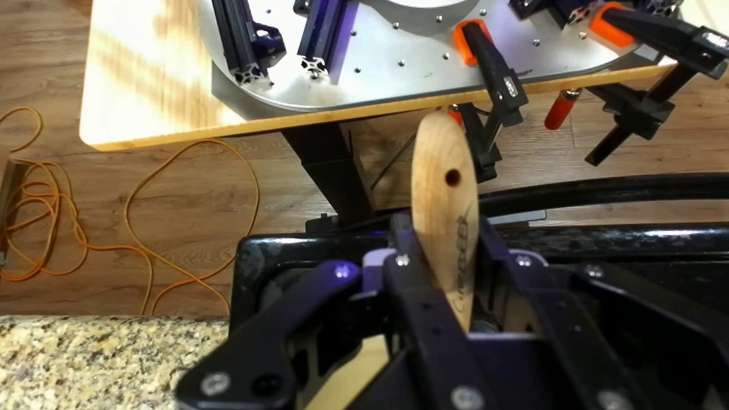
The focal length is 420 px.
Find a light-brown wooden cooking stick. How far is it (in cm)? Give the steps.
Location: (443, 210)
Edges: (412, 222), (479, 219)
Size in the image = √((479 - 412)² + (222 - 219)²) = 67 px
Real size ≈ 2.3 cm
Depth = focal length · real size / size in the image = 420 · 2.3 / 67 = 14.4 cm
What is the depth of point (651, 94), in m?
0.405
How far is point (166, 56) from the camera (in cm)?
41.6
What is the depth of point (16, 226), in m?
1.383
